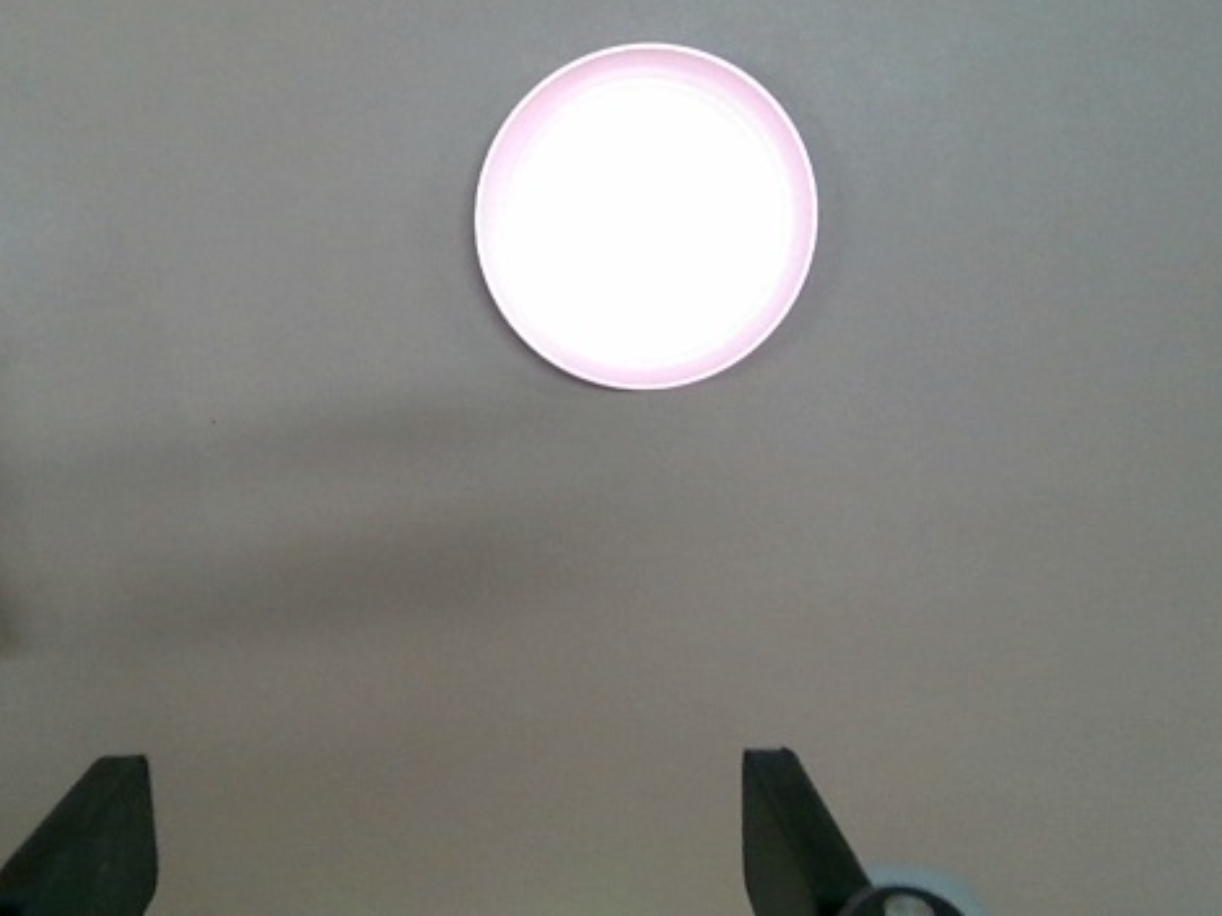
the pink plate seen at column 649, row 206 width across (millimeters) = 195
